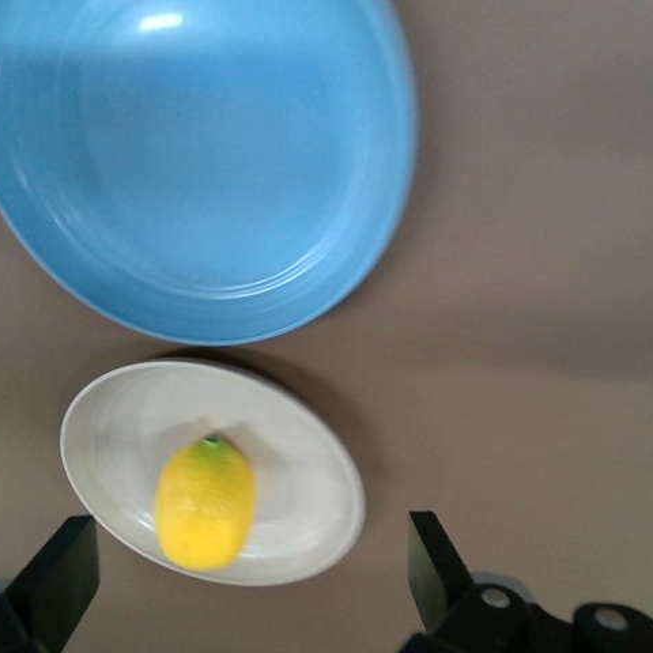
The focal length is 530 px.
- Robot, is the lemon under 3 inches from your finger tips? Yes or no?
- No.
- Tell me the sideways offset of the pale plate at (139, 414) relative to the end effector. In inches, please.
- 3.3 inches to the left.
